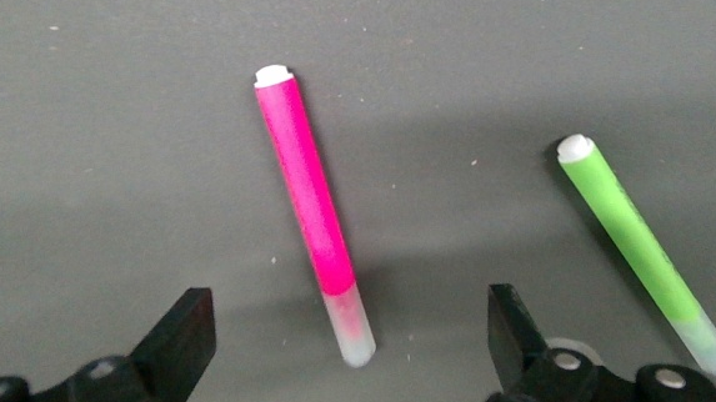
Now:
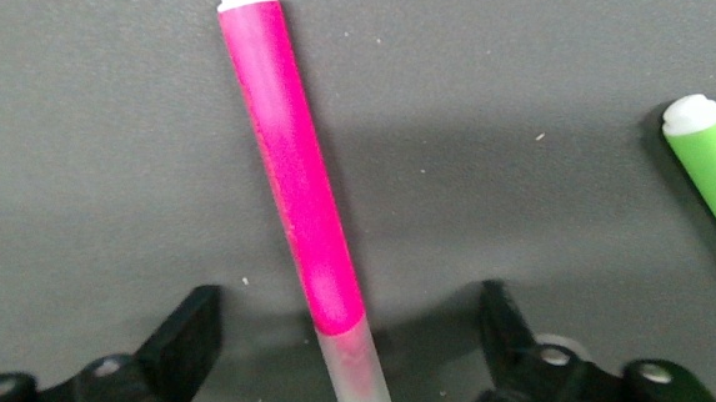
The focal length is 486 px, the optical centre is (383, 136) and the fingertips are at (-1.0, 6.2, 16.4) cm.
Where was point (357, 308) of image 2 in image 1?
[350, 278]
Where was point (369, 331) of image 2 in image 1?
[358, 292]
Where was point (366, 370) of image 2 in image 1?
[356, 318]
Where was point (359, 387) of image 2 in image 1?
[351, 331]
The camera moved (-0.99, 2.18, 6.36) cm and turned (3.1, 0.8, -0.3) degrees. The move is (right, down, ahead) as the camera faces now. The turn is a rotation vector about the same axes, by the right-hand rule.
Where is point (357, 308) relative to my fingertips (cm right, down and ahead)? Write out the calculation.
Match in image 1: (350, 278)
Lens distortion: small
With the camera's turn undone = (350, 278) rotated by (-3.1, -0.8, 0.3) degrees = (342, 307)
Disparity in x = 342 − 357 = -15 px
Pixels from centre = 342 − 383 = -41 px
Depth = (focal length × move right − pixels from centre × move ahead) / disparity = (486 × (-0.99) − (-41) × 6.36) / (-15) = (-481.14 − (-260.76)) / (-15) = -220.38 / (-15) = 14.7 cm
Right of the camera = (x − centre x) × depth / focal length = (357 − 383) × 14.7 / 486 = -0.8 cm
Down from the camera = (y − centre y) × depth / focal length = (308 − 136) × 14.7 / 486 = 5.2 cm
From the fingertips = (right, down, depth) − fingertips = (-0.8, 5.2, 14.7) − (-1.0, 6.2, 16.4) = (0.2, -1.0, -1.7) cm
Between the fingers? maybe
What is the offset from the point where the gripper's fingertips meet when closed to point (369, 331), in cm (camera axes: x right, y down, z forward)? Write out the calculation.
Match in image 1: (358, 292)
Lens distortion: small
With the camera's turn undone = (358, 292) rotated by (-3.1, -0.8, 0.3) degrees = (350, 322)
Disparity in x = 350 − 369 = -19 px
Pixels from centre = 350 − 383 = -33 px
Depth = (focal length × move right − pixels from centre × move ahead) / disparity = (486 × (-0.99) − (-33) × 6.36) / (-19) = (-481.14 − (-209.88)) / (-19) = -271.26 / (-19) = 14.3 cm
Right of the camera = (x − centre x) × depth / focal length = (369 − 383) × 14.3 / 486 = -0.4 cm
Down from the camera = (y − centre y) × depth / focal length = (331 − 136) × 14.3 / 486 = 5.7 cm
From the fingertips = (right, down, depth) − fingertips = (-0.4, 5.7, 14.3) − (-1.0, 6.2, 16.4) = (0.6, -0.5, -2.1) cm
Between the fingers? yes
